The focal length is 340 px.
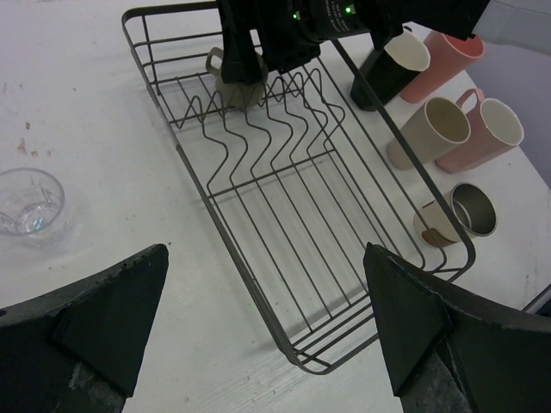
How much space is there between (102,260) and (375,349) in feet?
1.10

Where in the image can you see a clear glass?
[30, 202]

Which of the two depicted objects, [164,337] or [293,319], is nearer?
[164,337]

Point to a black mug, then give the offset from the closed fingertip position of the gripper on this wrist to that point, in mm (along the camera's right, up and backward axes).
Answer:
[392, 70], offset (167, 224, -329)

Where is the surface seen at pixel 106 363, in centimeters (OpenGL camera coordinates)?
(-5.1, -4.5, -9.8)

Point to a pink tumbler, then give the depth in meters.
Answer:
[452,56], 0.507 meters

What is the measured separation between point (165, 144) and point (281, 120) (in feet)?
0.56

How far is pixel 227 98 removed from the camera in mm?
441

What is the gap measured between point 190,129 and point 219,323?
0.25m

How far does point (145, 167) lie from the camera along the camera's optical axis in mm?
404

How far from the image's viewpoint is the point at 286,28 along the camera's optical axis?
0.31m

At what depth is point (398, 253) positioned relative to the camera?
18.78 inches

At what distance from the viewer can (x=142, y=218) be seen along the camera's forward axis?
381 millimetres

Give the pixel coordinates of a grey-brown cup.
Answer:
[445,221]

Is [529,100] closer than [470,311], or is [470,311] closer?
[470,311]

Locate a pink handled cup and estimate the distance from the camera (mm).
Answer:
[486, 132], 479 mm

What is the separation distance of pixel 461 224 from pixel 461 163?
0.650 feet

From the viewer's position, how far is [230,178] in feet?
1.42

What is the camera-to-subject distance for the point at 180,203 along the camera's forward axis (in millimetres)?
401

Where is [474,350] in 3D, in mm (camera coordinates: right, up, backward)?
(37, -27, -63)

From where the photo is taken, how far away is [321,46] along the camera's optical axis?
1.929ft

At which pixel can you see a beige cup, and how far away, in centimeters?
(430, 129), 45.1 centimeters
